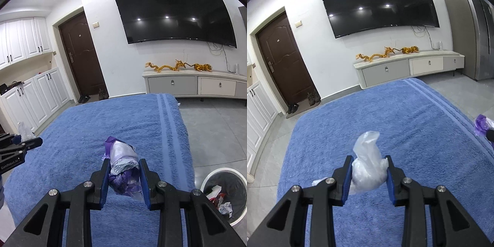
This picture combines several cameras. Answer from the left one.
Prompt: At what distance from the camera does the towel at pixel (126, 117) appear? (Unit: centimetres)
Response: I'd say 38.0cm.

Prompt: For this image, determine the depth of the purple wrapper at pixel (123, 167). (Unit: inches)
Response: Estimated at 3.8in.

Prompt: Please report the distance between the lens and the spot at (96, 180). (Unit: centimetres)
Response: Estimated at 7.9cm.

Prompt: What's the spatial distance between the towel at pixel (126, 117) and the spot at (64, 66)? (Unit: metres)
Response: Around 2.389m.

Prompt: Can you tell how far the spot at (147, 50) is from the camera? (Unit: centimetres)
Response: The depth is 126.6cm.

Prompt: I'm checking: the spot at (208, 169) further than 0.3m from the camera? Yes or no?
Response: Yes.

